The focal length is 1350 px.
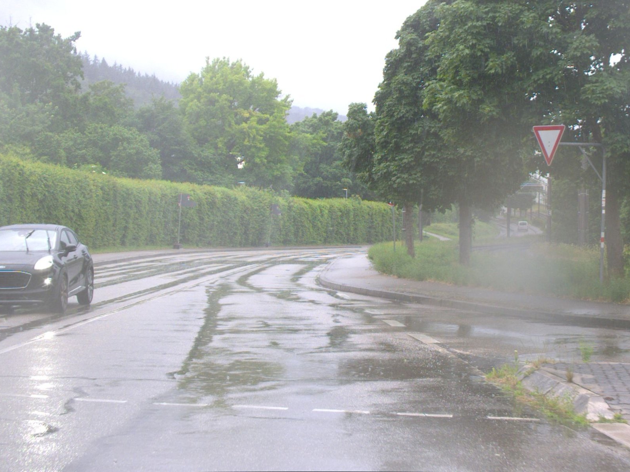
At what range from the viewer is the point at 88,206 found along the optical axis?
63.0 m

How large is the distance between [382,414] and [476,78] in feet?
53.1

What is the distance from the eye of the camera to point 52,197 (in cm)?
5772

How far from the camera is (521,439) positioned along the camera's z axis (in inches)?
382

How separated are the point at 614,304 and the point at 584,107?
3.83 metres

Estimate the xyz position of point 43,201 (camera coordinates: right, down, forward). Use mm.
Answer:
(-11310, -1433, 56263)

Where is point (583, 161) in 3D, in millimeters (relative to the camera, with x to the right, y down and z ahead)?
(5229, -1452, 26328)

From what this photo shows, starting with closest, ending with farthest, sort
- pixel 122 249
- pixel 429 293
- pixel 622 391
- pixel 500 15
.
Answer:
1. pixel 622 391
2. pixel 500 15
3. pixel 429 293
4. pixel 122 249

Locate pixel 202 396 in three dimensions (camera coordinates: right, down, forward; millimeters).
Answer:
(-964, 1374, 11614)

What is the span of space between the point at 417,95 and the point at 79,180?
27.7 meters

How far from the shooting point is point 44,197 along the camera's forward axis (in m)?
56.3

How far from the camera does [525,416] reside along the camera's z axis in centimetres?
1257

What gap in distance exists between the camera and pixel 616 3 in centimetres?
2563

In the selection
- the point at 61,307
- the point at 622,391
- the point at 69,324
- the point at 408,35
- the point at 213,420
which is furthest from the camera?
the point at 408,35

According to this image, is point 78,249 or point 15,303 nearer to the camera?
point 15,303

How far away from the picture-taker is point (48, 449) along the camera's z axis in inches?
356

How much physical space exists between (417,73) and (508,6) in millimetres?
11036

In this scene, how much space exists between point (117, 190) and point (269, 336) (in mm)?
52884

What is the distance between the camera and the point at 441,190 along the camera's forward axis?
37051 mm

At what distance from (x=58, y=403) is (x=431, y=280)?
2280 cm

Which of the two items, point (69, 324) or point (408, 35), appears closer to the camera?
point (69, 324)

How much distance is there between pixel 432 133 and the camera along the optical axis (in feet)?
122

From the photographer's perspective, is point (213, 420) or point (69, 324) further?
point (69, 324)
